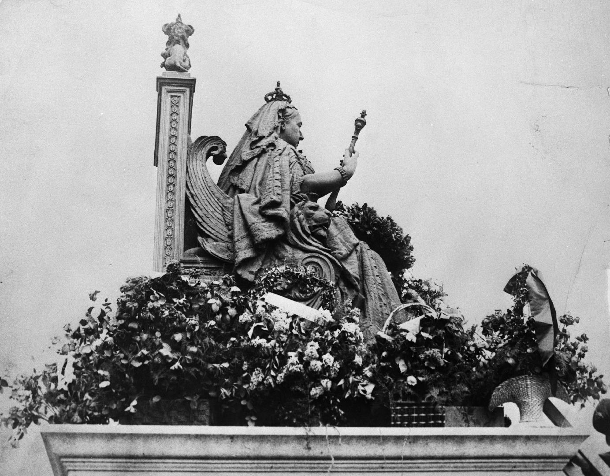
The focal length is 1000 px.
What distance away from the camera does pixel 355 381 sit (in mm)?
6266

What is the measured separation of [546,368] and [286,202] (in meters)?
2.34

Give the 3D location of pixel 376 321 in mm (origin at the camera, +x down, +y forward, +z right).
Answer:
(614, 7348, 524)

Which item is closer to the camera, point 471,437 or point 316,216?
point 471,437

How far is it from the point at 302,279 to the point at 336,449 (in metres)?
1.54

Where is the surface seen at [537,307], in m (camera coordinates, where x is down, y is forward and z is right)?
(0.47, 6.70, 1.56)

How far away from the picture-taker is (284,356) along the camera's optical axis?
6.34 metres

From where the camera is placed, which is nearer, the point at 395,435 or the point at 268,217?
the point at 395,435

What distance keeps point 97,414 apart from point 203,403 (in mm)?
668

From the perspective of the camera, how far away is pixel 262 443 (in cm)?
592

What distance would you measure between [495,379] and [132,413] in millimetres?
2353

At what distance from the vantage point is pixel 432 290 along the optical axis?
8.59m

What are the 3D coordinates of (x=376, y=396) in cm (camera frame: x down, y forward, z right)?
(100, 630, 45)

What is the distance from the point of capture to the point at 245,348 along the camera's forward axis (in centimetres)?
641

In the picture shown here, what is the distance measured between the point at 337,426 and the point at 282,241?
184 cm

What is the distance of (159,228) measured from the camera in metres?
7.71

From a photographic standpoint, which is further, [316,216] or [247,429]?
[316,216]

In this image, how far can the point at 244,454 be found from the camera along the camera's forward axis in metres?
5.89

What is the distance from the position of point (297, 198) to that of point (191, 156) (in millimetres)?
944

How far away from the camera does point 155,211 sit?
793 centimetres

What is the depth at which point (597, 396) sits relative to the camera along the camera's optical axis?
6.85 metres
